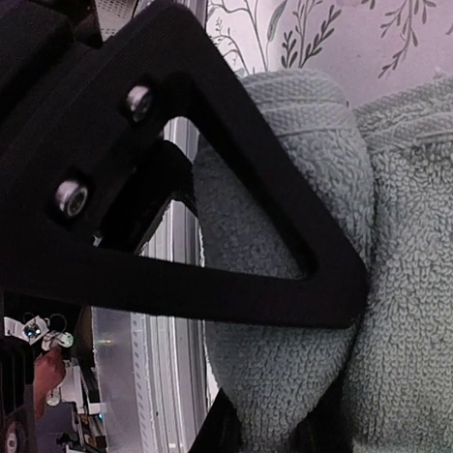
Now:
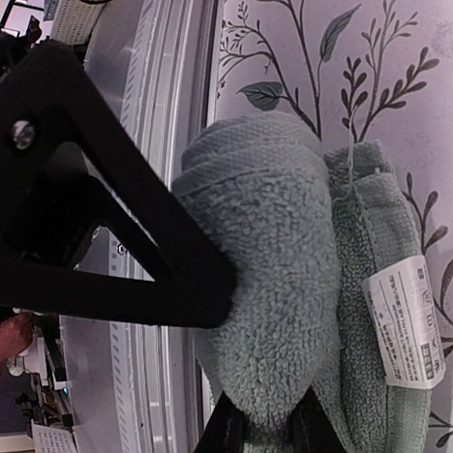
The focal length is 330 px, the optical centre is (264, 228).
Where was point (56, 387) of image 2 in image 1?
[91, 411]
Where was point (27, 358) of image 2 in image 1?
[63, 388]
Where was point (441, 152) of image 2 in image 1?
[347, 71]
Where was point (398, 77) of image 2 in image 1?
[316, 32]
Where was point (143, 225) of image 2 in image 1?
moved
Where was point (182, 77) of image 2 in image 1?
hidden
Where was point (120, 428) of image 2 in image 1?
[141, 426]
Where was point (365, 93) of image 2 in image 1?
[296, 53]
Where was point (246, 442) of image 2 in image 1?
on the gripper
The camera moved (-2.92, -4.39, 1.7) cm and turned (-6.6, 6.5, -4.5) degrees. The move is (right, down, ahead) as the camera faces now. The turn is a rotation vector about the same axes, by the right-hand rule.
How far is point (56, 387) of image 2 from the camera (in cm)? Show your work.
Same point in image 1: (91, 411)
Lens distortion: too large to triangulate
Depth by eye ≈ 61.4 cm
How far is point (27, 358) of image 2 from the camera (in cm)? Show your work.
Same point in image 1: (63, 388)
Lens distortion: too large to triangulate
Depth by eye ≈ 72.9 cm
